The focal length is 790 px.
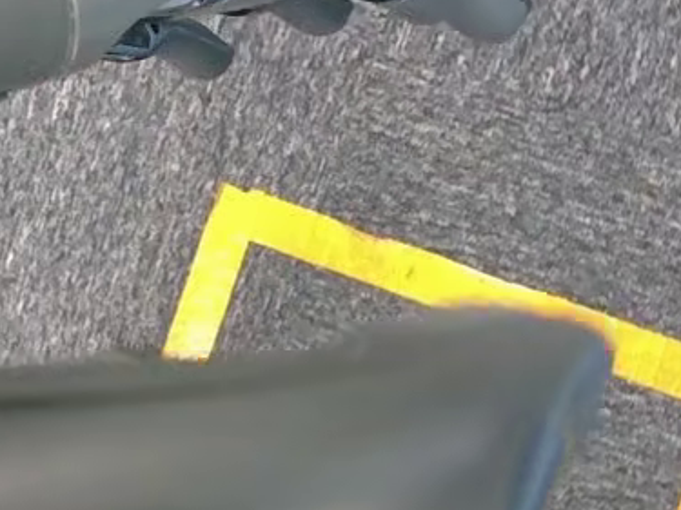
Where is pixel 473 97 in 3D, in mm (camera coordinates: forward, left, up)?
(677, -115, 138)

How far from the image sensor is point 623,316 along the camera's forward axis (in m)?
0.674

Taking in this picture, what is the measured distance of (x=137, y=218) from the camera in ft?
2.429

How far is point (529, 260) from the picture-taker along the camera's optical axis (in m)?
0.682

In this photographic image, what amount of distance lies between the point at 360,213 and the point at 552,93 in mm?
196

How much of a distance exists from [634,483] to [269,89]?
1.543 ft

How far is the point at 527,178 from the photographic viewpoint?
0.683 m

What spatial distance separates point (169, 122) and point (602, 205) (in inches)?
15.46

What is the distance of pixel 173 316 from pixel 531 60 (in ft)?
1.315

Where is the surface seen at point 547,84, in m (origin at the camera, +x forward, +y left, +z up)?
(0.667, -0.178, 0.147)

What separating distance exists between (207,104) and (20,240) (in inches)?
9.11

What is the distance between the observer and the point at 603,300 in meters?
0.675

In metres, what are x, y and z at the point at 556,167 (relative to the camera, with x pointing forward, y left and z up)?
(0.678, -0.187, 0.076)

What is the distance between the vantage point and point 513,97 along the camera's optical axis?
67.2cm

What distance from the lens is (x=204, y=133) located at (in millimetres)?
711

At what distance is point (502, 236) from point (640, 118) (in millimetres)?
153

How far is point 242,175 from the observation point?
0.715m

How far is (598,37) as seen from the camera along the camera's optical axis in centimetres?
65.9
